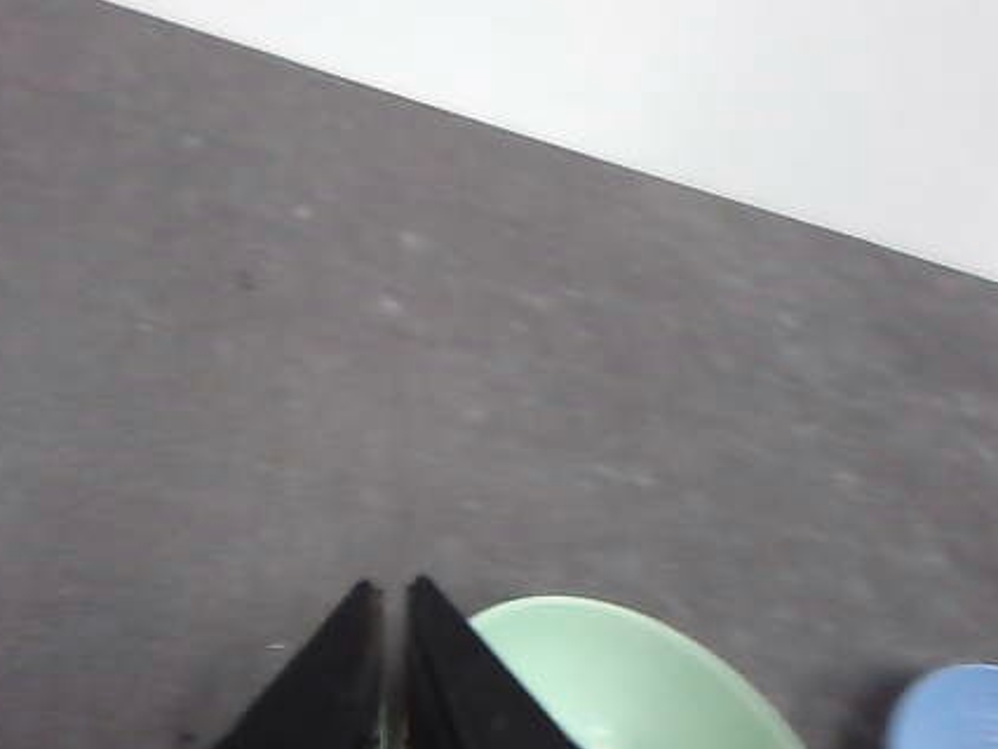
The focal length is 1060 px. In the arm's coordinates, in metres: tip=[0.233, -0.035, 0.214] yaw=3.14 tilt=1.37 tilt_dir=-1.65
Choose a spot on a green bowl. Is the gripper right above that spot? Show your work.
Green bowl: pixel (661, 743)
Going straight down, the gripper lands: below the picture
Offset right in the picture ≈ 0.149 m
Offset up in the picture ≈ 0.140 m
Picture right, in the arm's axes = (cos(yaw), sin(yaw)) = (cos(3.14), sin(3.14)) = (-1.000, 0.002)
Picture up, in the arm's axes = (-sin(yaw), cos(yaw)) = (-0.002, -1.000)
Move = offset right × picture right + offset up × picture up = 0.149 × (-1.000, 0.002) + 0.140 × (-0.002, -1.000) = (-0.149, -0.140) m
Target = tip + move = (0.233, -0.035) + (-0.149, -0.140) = (0.084, -0.175) m
Length of the move = √((-0.149)² + (-0.140)²) = 0.204 m
Lined up (within 0.02 m)? 0.204 ≥ 0.02, so no
